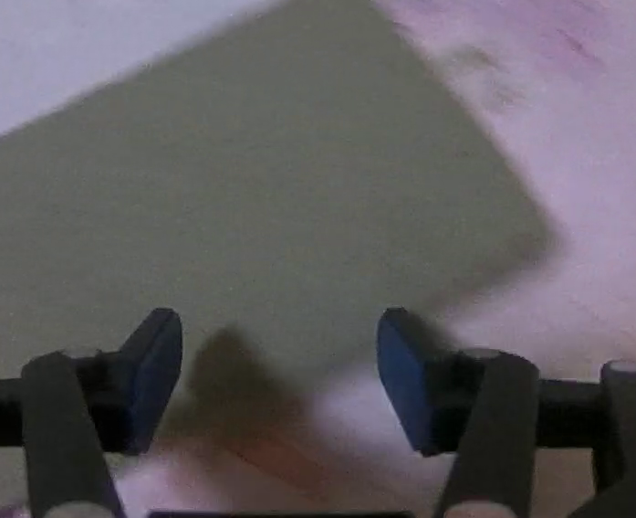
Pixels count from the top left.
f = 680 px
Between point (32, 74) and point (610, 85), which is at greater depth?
point (32, 74)

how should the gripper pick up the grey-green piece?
Pinch an edge gently, lift slowly

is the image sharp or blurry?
Blurry and a bit grainy

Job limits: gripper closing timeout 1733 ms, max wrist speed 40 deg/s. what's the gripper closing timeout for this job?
The gripper closing timeout is 1733 ms.

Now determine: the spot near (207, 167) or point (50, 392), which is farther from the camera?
the spot near (207, 167)

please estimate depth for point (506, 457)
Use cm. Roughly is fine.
7 centimeters

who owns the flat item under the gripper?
The photo gives no way to tell who owns it.

